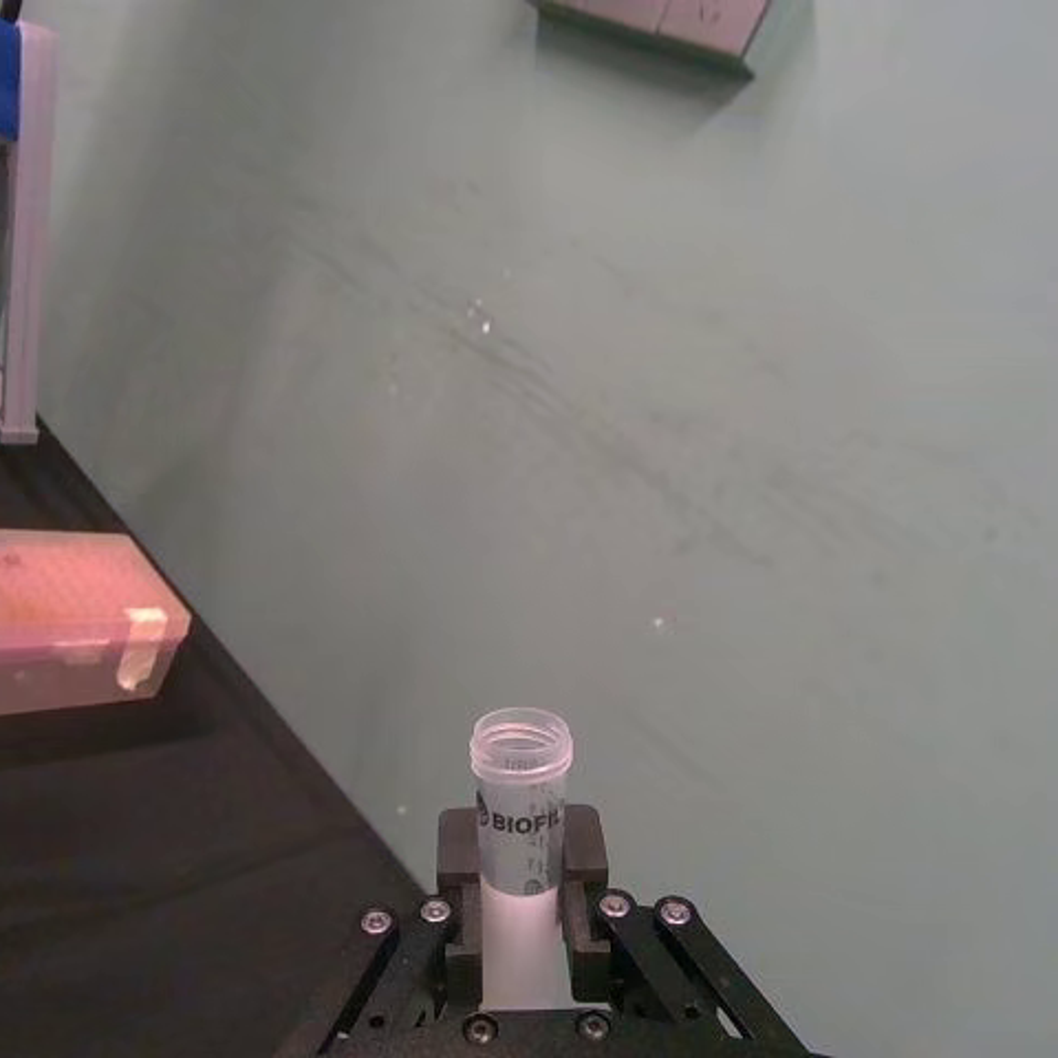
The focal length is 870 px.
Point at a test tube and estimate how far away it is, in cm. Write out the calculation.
Pixel: (510, 849)
Opposite edges: (481, 858), (560, 858)
Span in pixels = 560 - 481 = 79 px
Actual span ≈ 1.3 cm
Distance from the camera = focal length × actual span / span in pixels = 870 × 1.3 / 79 = 14.3 cm
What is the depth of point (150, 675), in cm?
45.8
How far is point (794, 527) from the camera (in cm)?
67.2
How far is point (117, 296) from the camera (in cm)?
126.5
